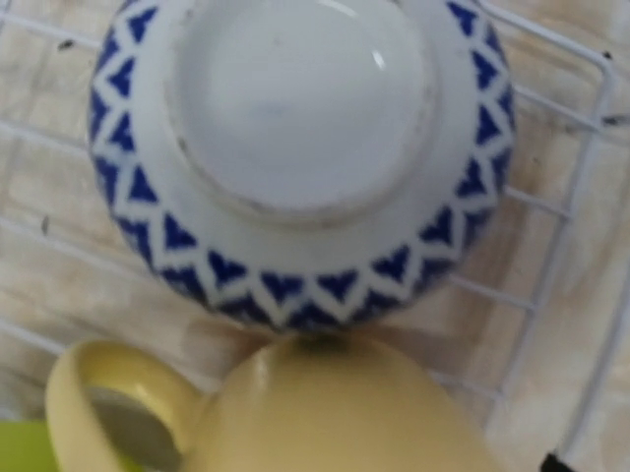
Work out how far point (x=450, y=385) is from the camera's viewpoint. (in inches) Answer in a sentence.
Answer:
The scene depth at point (x=450, y=385) is 6.6 inches.
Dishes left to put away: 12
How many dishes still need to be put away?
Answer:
12 dishes
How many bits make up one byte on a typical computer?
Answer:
Eight bits
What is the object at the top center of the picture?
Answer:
An upside-down bowl
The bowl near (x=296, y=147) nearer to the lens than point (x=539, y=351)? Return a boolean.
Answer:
True
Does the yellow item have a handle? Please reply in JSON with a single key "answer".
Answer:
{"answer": "yes"}
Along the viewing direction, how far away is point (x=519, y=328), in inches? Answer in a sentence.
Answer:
From where the picture was taken, point (x=519, y=328) is about 6.5 inches away.
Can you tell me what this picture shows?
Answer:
An upside-down white bowl with a blue pattern and a yellow cup with a handle are sitting on a white wire rack.
